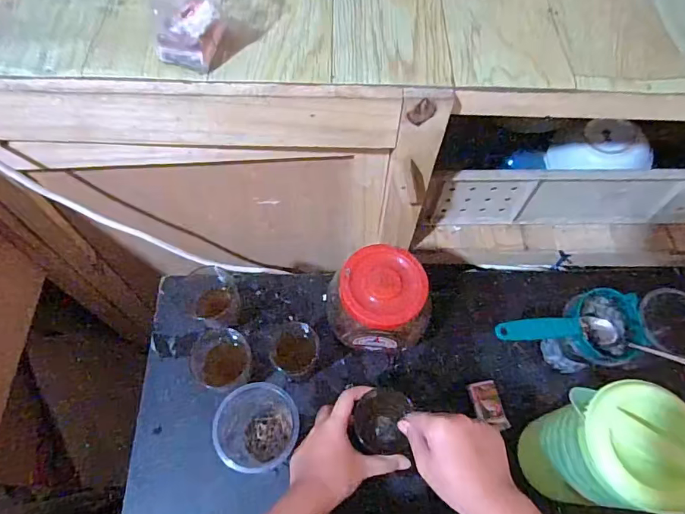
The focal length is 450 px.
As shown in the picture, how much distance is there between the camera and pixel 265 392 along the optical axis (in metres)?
0.586

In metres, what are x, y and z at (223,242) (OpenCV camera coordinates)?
(-0.194, -0.024, 0.739)

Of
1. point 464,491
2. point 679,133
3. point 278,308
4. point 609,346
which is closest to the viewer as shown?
point 464,491

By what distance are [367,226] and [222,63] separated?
322 mm

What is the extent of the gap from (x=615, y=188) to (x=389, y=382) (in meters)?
0.476

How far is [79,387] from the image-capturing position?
79.4 centimetres

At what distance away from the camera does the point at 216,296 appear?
602 millimetres

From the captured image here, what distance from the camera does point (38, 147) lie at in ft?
1.759

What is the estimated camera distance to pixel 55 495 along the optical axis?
2.377 feet

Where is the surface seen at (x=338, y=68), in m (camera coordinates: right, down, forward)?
(-0.005, -0.193, 0.466)

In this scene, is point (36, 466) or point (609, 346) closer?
point (609, 346)

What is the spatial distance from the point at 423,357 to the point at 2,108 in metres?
0.571

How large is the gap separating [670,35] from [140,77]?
56.7 centimetres

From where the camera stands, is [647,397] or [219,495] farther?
[219,495]

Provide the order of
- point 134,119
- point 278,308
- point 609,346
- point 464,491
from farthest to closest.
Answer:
point 278,308, point 609,346, point 134,119, point 464,491

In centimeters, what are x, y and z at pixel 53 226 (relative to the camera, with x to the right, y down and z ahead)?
(-46.0, -4.8, 72.3)

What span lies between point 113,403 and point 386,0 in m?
0.815

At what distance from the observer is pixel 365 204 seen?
66.1cm

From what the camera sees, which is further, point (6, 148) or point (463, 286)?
point (463, 286)

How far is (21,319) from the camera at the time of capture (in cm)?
68.5

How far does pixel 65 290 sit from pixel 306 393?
464 millimetres

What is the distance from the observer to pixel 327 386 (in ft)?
2.018

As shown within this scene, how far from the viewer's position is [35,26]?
478mm
